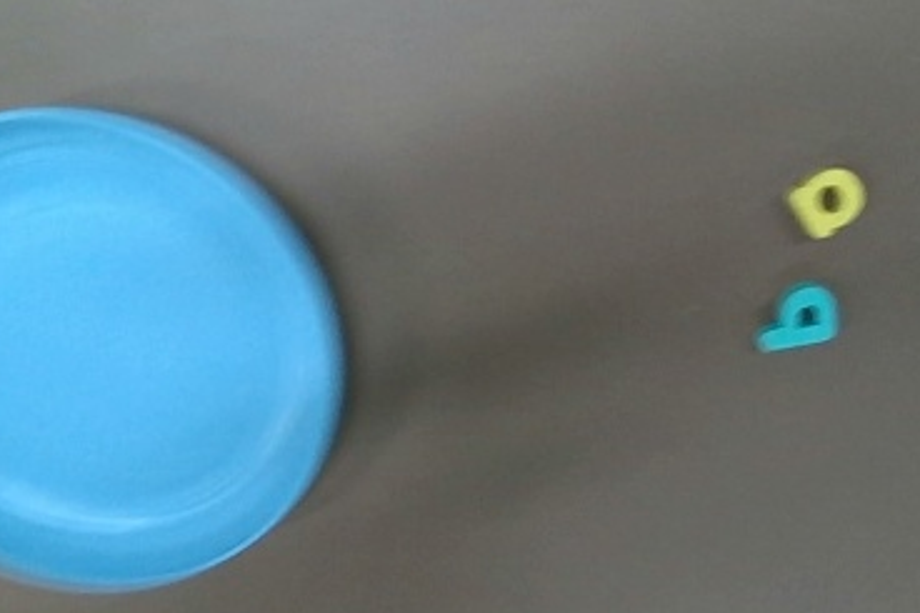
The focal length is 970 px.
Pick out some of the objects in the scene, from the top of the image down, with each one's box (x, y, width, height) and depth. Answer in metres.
- yellow letter: [788, 168, 77, 72], 0.394 m
- blue letter: [755, 283, 85, 70], 0.409 m

